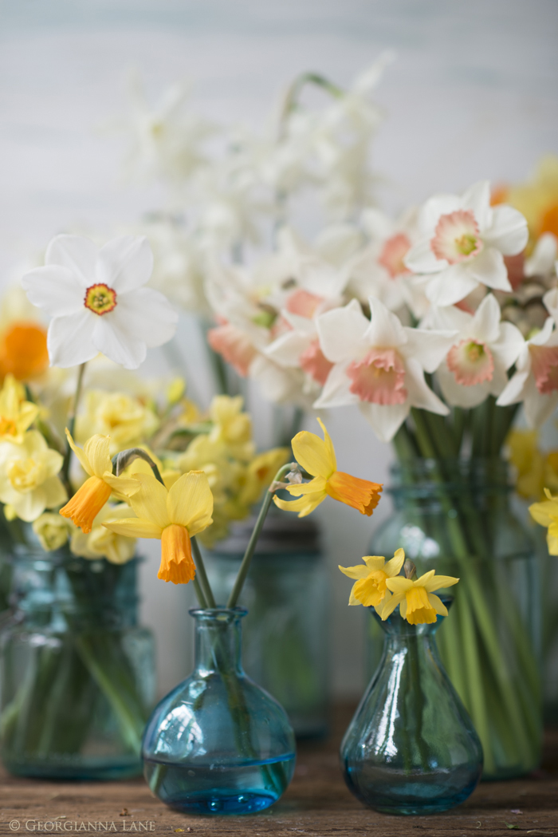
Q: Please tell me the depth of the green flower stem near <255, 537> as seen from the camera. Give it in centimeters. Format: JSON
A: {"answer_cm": 53.5}
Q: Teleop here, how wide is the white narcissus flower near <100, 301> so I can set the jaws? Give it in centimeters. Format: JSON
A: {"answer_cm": 6.8}
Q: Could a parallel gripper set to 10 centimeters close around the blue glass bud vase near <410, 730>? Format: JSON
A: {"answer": true}
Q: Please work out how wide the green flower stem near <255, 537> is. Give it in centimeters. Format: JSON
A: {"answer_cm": 0.4}
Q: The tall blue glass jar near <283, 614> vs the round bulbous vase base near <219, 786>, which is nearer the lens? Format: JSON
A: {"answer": "round bulbous vase base"}
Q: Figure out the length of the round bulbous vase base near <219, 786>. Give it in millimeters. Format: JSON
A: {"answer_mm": 67}
